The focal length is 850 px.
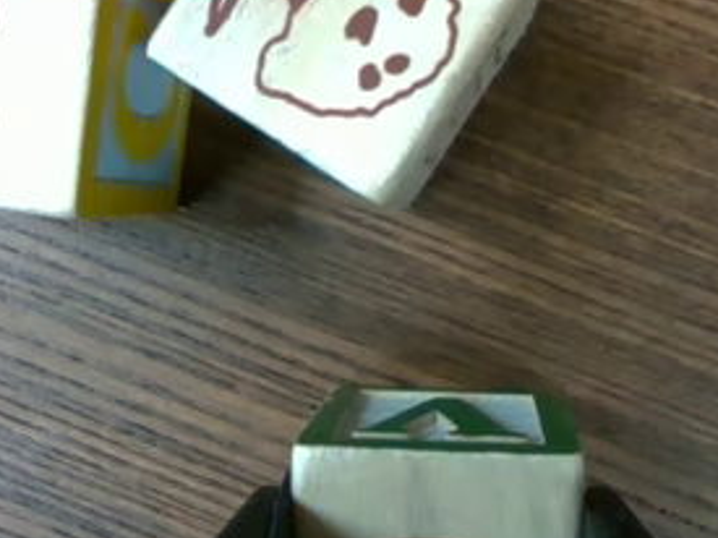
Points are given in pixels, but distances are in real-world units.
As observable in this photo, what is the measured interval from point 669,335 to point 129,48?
78 mm

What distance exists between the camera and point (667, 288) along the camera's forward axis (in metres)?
0.113

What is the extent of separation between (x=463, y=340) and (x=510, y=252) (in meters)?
0.014

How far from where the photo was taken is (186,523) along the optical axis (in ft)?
0.409

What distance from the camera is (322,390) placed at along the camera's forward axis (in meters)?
0.121

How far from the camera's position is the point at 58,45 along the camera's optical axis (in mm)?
91

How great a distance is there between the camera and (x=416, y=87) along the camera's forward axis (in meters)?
0.086

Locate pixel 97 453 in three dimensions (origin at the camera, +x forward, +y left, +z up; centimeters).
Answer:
(12.6, 3.6, -2.6)

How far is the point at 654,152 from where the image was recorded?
0.368 ft

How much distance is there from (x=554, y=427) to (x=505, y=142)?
4.0 cm

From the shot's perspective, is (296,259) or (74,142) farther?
(296,259)

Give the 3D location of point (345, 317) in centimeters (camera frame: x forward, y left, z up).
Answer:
(12.0, 0.1, -0.7)

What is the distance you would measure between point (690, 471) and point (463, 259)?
0.043 m

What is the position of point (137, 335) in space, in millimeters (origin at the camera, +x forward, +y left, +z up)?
(124, 31, -9)

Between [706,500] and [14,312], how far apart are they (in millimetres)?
101

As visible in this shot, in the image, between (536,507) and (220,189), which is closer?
(536,507)

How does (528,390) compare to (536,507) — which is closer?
(536,507)

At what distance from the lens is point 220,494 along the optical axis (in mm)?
124

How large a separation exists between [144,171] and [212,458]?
0.138ft

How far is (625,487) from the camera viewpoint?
0.116m

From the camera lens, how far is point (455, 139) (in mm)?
116
